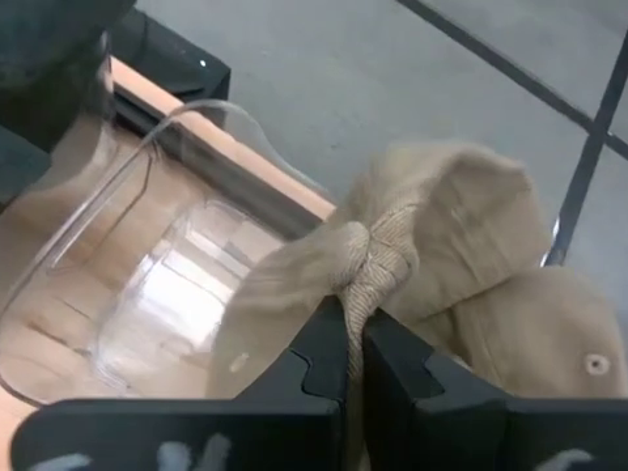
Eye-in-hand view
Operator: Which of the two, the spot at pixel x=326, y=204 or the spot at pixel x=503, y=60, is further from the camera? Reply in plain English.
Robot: Depth comparison of the spot at pixel x=326, y=204 and the spot at pixel x=503, y=60: the farther is the spot at pixel x=503, y=60.
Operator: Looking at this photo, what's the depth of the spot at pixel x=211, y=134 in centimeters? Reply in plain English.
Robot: From the lens, the spot at pixel x=211, y=134 is about 31.4 cm away.
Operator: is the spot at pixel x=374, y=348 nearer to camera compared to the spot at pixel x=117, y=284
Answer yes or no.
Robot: Yes.
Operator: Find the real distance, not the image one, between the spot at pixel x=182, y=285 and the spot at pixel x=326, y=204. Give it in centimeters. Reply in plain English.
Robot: The spot at pixel x=182, y=285 and the spot at pixel x=326, y=204 are 12.1 cm apart.
